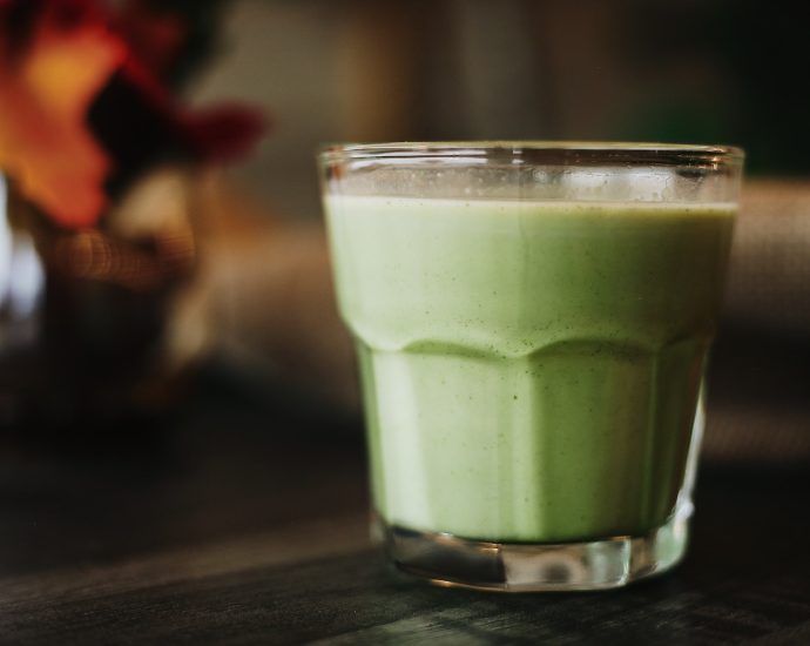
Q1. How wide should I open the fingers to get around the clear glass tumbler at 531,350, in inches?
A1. Around 3.6 in, I'd say.

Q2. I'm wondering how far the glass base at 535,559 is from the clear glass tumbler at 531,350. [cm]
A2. My estimate is 4.3 cm.

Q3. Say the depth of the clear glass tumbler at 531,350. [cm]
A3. 32.0 cm, roughly.

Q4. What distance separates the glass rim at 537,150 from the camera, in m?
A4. 0.308 m.

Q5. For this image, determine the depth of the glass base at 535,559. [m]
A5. I'd estimate 0.323 m.

